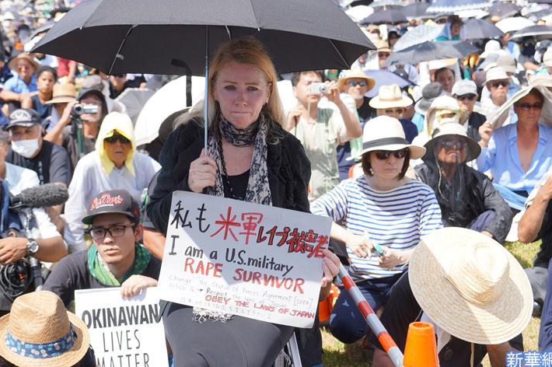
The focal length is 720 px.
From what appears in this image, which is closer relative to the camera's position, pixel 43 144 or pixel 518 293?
pixel 518 293

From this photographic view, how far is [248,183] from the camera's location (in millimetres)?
2977

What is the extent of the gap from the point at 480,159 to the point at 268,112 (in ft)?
14.2

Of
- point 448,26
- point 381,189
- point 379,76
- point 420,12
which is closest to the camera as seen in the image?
point 381,189

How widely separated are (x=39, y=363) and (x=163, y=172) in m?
1.01

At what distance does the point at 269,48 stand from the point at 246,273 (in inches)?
51.4

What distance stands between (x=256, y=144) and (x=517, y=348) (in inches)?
76.1

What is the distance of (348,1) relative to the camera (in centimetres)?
2263

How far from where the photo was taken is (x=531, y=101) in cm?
659

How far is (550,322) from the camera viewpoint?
12.3 ft

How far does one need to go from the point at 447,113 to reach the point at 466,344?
3500 millimetres

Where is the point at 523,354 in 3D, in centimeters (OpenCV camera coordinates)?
(119, 83, 350)

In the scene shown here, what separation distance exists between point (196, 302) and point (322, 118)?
12.2 ft

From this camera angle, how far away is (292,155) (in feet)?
10.1

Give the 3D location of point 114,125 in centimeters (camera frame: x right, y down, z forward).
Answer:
(-130, -47, 575)

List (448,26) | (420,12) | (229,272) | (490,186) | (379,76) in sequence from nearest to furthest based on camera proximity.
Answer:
(229,272) → (490,186) → (379,76) → (448,26) → (420,12)

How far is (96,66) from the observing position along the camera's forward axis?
3.66 meters

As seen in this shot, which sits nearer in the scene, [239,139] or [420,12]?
[239,139]

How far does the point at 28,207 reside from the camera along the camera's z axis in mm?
4878

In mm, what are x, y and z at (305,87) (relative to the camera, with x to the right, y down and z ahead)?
(265, -851, 6348)

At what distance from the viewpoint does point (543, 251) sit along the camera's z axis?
5432 mm

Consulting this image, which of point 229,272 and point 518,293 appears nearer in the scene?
point 229,272

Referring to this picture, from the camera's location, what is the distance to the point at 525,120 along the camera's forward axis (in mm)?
6686
